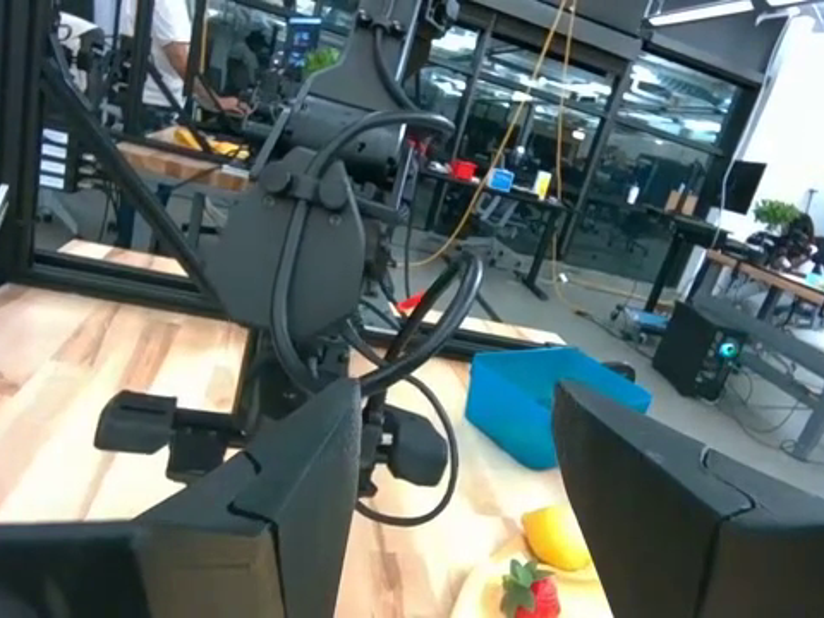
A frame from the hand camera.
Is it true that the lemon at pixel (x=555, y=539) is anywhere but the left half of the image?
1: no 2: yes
2
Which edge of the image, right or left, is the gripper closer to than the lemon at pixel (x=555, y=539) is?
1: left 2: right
1
